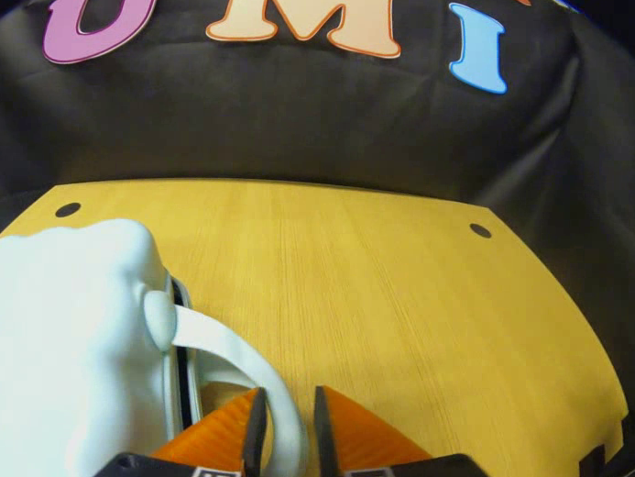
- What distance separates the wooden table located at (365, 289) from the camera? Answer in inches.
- Close to 12.8 in.
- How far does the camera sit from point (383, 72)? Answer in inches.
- Roughly 18.9 in from the viewpoint.
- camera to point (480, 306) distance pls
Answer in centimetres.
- About 33.7 cm from the camera.
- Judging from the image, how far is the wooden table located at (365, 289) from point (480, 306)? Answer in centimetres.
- It's about 16.7 cm.
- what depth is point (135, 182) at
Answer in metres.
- 0.478 m, roughly.
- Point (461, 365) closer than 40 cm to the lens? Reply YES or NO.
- YES
